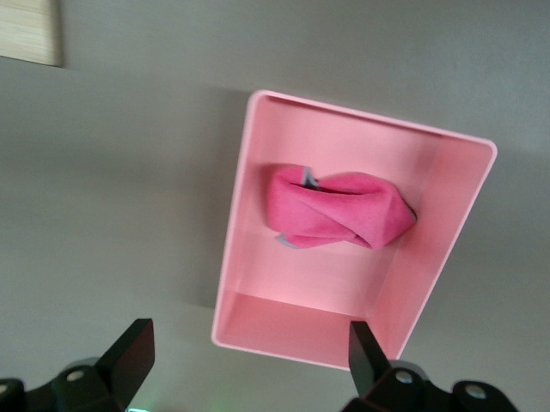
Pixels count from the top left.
The pinkish-red cloth width, in cm? Leave out the unit.
=> 9
Roughly how far is the wooden board at (29, 21) from the pinkish-red cloth at (356, 208) in the actual scene, in cm? Leave out the unit.
=> 43
If I'm looking through this camera, how far away is the wooden board, in cm? Leave out the unit.
=> 37
Camera distance of the pinkish-red cloth, in cm? Leave out the unit.
=> 40
What size is the pinkish-red cloth along its longest edge, in cm? Leave out the unit.
=> 18
